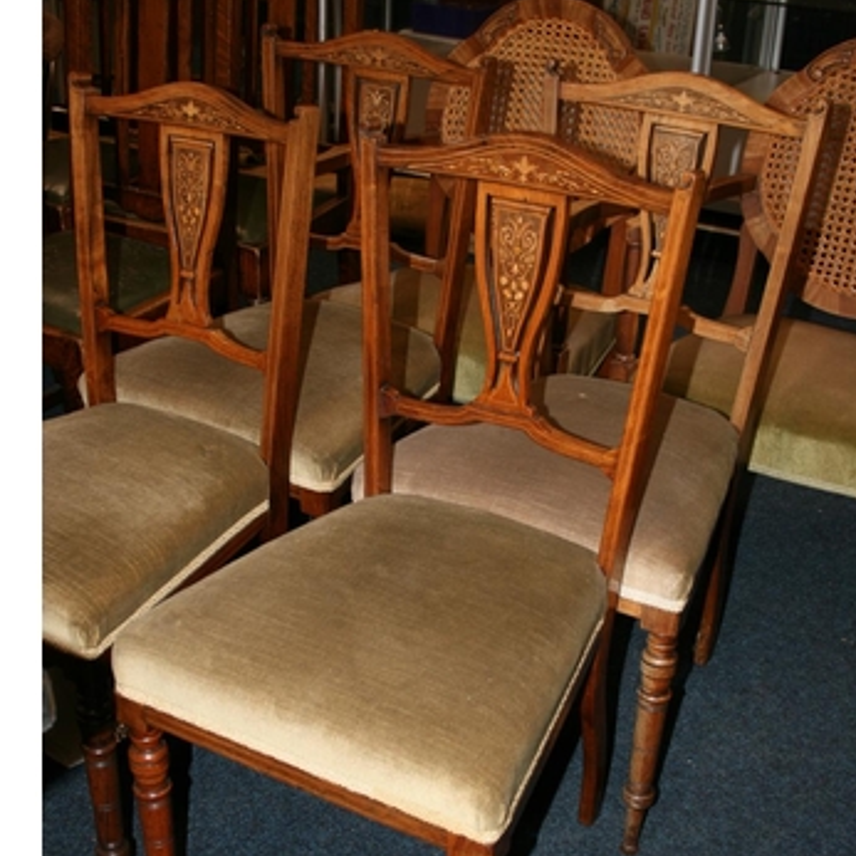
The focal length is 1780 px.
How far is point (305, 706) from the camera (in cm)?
183.2
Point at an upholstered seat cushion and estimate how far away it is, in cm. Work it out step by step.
Location: (384, 654)
Endpoints: (112, 654), (587, 654)
Size in the image = 587 − 112 = 475 px
True size ≈ 50.7 cm
Depth = focal length × true size / size in the image = 1780 × 50.7 / 475 = 190.0 cm
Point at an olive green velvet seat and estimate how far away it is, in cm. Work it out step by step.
Location: (243, 387)
Endpoints: (117, 379), (431, 392)
Size in the image = √((431 − 117)² + (392 − 379)²) = 314 px
True size ≈ 43.1 cm
Depth = focal length × true size / size in the image = 1780 × 43.1 / 314 = 244.3 cm
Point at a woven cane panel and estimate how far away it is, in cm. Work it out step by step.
Location: (832, 181)
Endpoints: (822, 308), (825, 53)
Size in the image = √((825 − 822)² + (308 − 53)²) = 255 px
True size ≈ 38.4 cm
Depth = focal length × true size / size in the image = 1780 × 38.4 / 255 = 268.0 cm
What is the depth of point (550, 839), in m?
2.36
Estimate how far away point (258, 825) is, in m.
2.35
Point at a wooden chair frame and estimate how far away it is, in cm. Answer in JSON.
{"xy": [518, 312], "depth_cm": 202.1}
